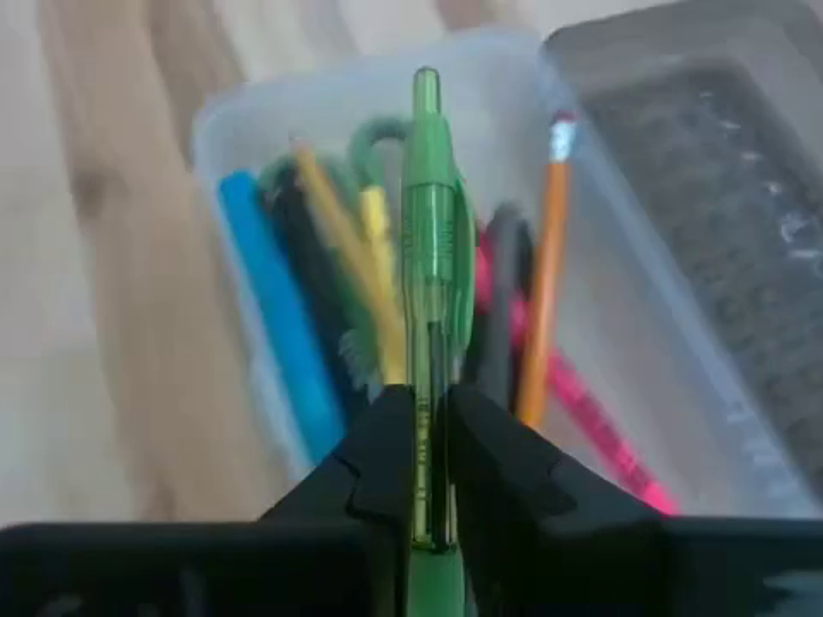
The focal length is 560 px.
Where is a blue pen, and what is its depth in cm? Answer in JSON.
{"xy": [288, 326], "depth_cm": 18.0}
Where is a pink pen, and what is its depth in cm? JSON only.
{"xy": [566, 386], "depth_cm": 18.0}
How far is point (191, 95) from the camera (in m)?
0.235
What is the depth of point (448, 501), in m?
0.094
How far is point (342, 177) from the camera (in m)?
0.213
